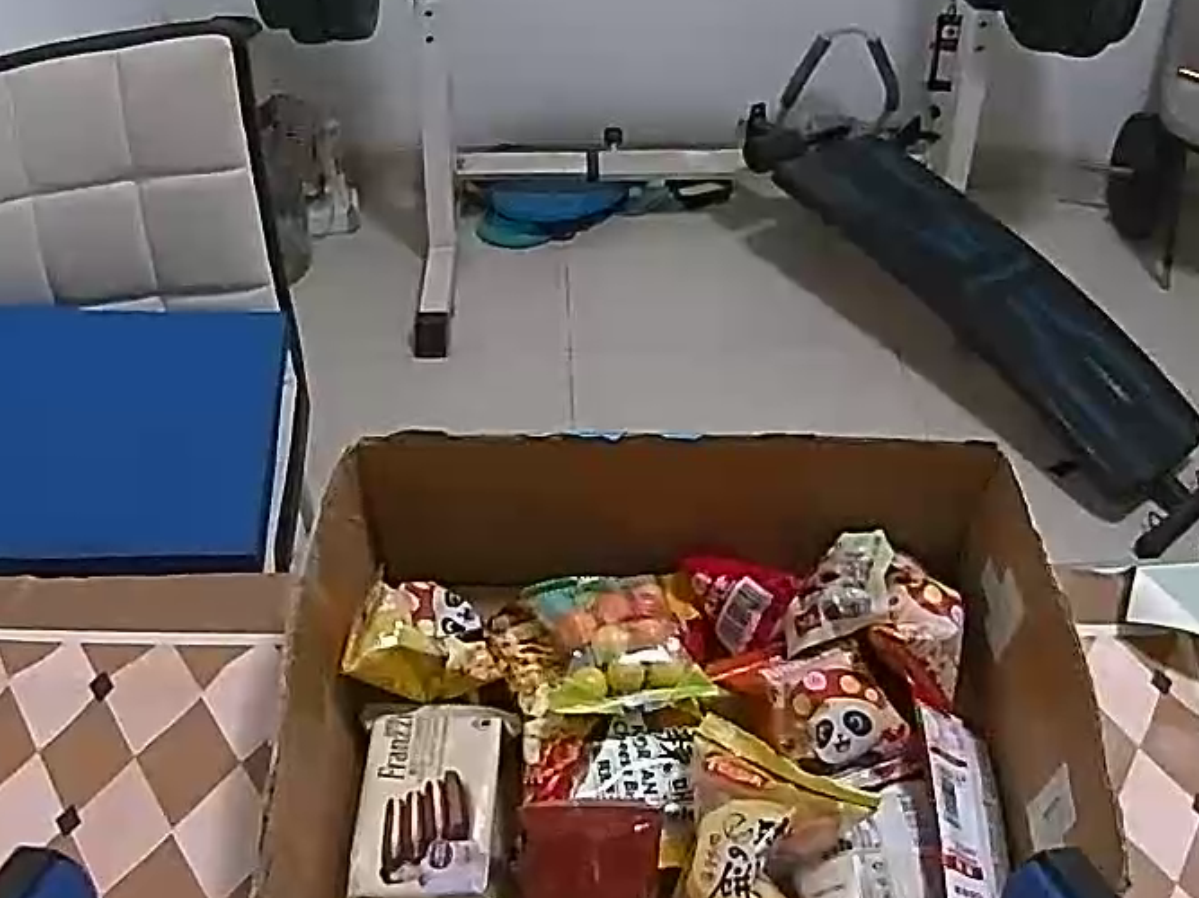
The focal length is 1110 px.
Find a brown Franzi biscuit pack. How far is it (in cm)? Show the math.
Location: (432, 814)
Edge pixels: (356, 805), (503, 816)
Apparent span = sqrt((503 - 356)^2 + (816 - 805)^2) = 147 px
Real span: about 6.5 cm
Distance = focal length * real span / apparent span = 1110 * 6.5 / 147 = 49.1 cm
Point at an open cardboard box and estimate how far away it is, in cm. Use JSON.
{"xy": [662, 482], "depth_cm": 53.8}
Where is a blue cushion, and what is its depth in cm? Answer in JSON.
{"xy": [78, 428], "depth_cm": 98.7}
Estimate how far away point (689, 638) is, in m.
0.546
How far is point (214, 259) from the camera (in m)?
1.091
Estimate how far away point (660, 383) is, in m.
1.824
